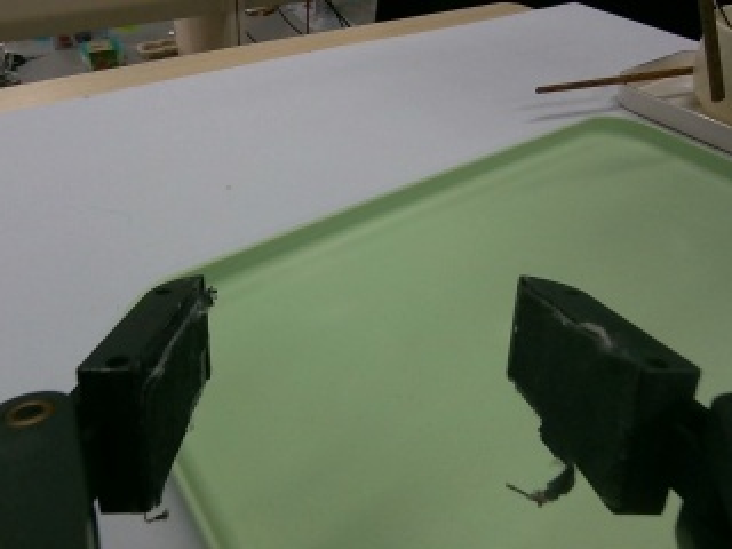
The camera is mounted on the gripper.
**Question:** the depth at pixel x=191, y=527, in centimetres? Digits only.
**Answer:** 15.1

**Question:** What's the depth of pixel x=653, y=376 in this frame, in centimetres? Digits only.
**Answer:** 7.1

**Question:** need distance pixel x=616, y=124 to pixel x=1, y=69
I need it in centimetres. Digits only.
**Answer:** 188.5

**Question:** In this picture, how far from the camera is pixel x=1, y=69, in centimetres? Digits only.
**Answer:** 152.3

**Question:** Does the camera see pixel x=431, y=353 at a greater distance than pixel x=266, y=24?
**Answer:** No.

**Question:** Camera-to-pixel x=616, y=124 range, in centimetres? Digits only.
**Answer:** 37.7

